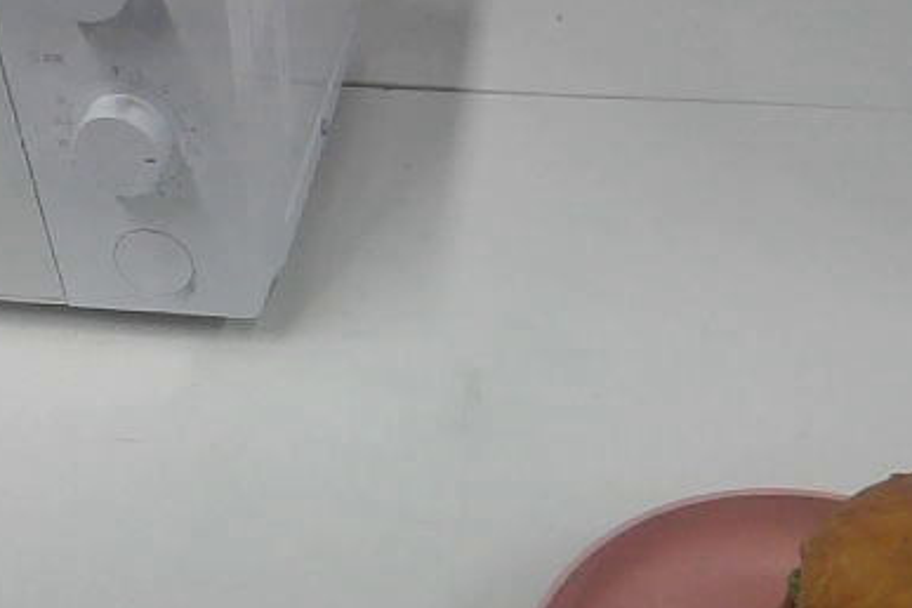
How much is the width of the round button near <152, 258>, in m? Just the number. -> 0.035
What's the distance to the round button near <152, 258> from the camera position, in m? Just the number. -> 0.515
